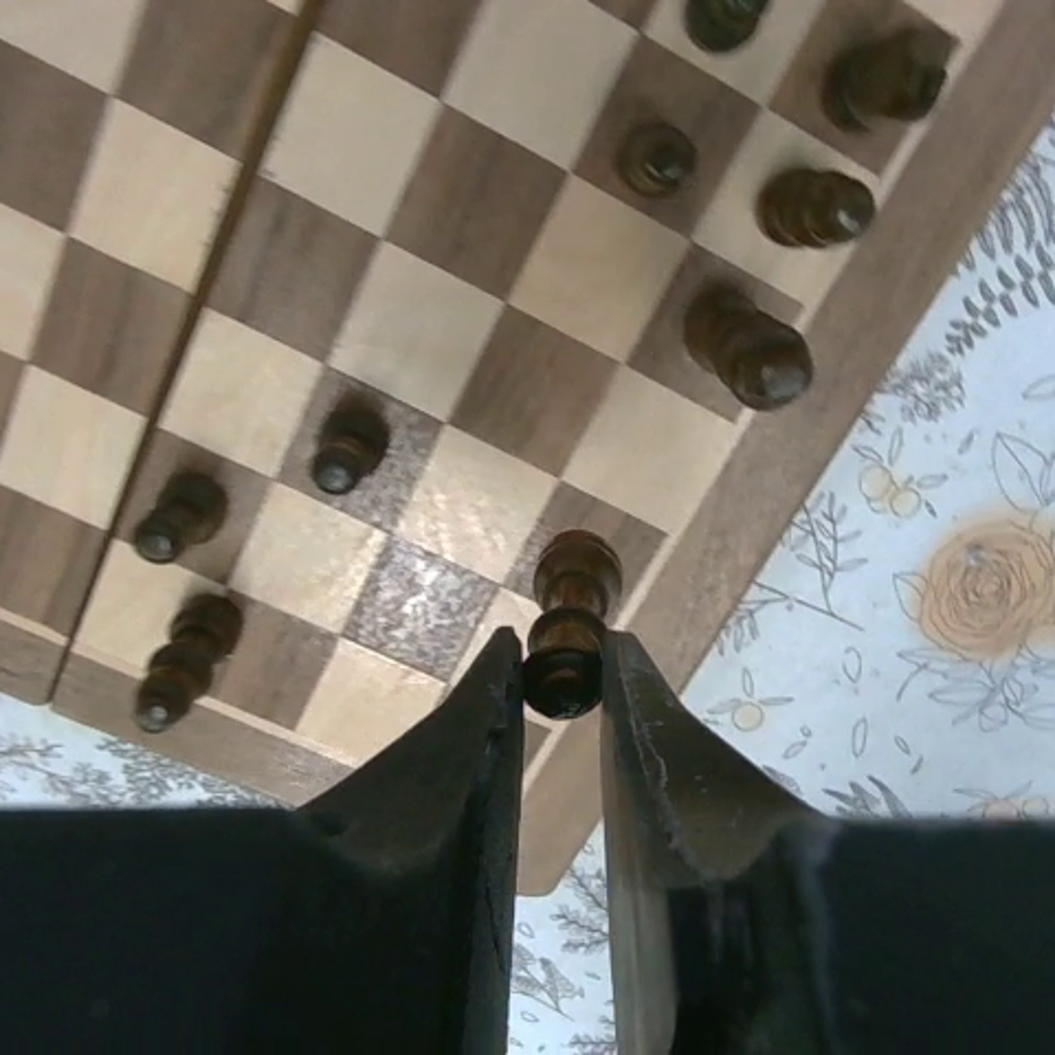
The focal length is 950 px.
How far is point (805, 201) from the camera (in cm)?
17.5
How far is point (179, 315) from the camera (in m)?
0.209
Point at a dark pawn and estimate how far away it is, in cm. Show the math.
Position in the image: (746, 346)
Opposite edges: (719, 379), (773, 319)
Size in the image = √((773 − 719)² + (379 − 319)²) = 81 px
Physical size ≈ 1.4 cm
Distance = focal length × physical size ÷ size in the image = 950 × 1.4 ÷ 81 = 16.4 cm
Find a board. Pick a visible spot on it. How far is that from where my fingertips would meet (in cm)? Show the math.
Where the fingertips would meet: pixel (566, 655), depth ≈ 14.9 cm
Board: pixel (456, 284), depth ≈ 20.9 cm
Forward = object depth − fingertip depth = 20.9 − 14.9 = 6.0 cm
Right of the fingertips ≈ -2.5 cm
Down from the fingertips ≈ -7.4 cm
Total distance = √(forward² + right² + down²) = √(6.0² + (-2.5)² + (-7.4)²) = 9.8 cm
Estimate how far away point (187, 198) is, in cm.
20.1
